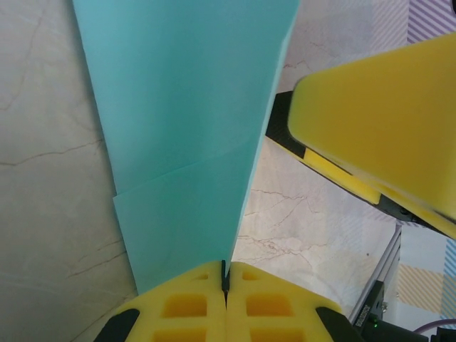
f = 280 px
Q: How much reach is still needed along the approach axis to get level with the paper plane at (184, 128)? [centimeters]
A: 1.1 centimeters
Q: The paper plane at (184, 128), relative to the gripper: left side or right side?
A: Left
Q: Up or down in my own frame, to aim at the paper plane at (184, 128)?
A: Up
